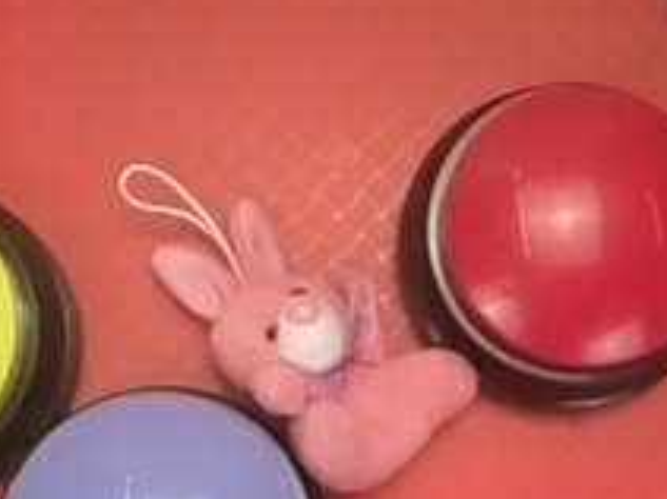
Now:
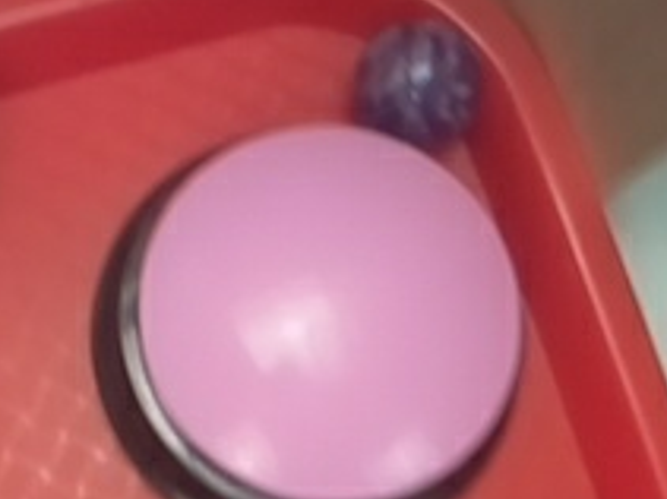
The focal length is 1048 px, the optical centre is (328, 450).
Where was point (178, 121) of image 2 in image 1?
out of view
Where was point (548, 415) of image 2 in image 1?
out of view
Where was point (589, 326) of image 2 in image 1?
out of view
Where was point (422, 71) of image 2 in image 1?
out of view
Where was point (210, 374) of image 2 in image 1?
out of view
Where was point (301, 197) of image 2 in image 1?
out of view
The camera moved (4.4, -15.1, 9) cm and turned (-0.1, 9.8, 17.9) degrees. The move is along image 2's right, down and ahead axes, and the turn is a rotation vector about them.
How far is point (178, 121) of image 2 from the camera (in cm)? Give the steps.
Same point in image 1: out of view, so can't triangulate
Depth: about 22.4 cm
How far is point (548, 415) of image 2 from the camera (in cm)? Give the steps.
Same point in image 1: out of view, so can't triangulate
Depth: about 23.0 cm
